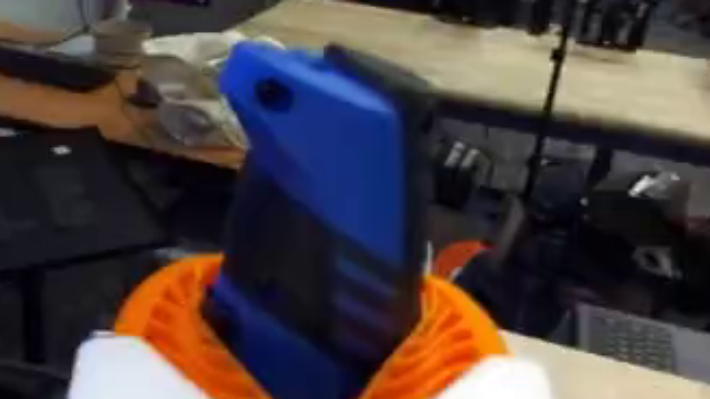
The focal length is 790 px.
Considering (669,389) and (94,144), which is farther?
(94,144)

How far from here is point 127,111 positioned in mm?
1475

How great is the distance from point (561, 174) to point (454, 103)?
3.732 ft

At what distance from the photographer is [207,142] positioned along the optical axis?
1.375 meters

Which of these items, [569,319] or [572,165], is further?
[572,165]

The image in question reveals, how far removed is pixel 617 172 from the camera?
8.844 ft

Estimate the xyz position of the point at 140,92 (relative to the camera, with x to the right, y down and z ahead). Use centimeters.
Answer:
(-42.3, -21.1, 153.6)

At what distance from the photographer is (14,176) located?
0.986m

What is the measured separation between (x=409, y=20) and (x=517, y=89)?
66.6cm

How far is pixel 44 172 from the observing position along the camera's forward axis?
3.274 ft

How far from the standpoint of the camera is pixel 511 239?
1.308 m

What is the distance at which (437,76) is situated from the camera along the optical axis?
2057 mm

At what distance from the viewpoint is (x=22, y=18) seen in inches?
94.66

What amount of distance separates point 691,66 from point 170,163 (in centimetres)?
186.8

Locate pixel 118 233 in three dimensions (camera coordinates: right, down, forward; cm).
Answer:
(-26.8, 3.8, 88.3)

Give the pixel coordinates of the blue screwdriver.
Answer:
[322, 235]

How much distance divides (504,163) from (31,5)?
1.688 m

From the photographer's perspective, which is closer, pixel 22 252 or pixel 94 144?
pixel 22 252
